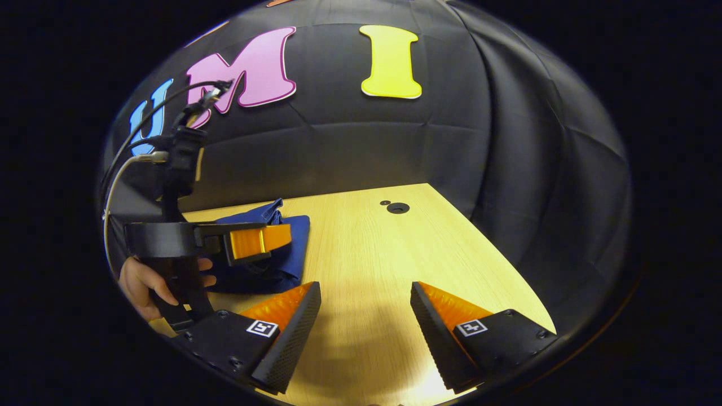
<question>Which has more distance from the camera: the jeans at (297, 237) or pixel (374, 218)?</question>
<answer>pixel (374, 218)</answer>
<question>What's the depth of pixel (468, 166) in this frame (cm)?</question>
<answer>49</answer>
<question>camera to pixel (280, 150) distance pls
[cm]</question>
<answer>42</answer>
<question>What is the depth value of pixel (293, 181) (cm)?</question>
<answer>49</answer>
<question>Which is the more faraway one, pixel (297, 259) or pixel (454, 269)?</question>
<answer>pixel (297, 259)</answer>
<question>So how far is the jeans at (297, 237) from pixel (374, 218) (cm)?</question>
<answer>17</answer>
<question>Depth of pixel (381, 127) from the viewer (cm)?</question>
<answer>41</answer>
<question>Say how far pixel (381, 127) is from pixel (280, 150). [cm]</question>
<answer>27</answer>
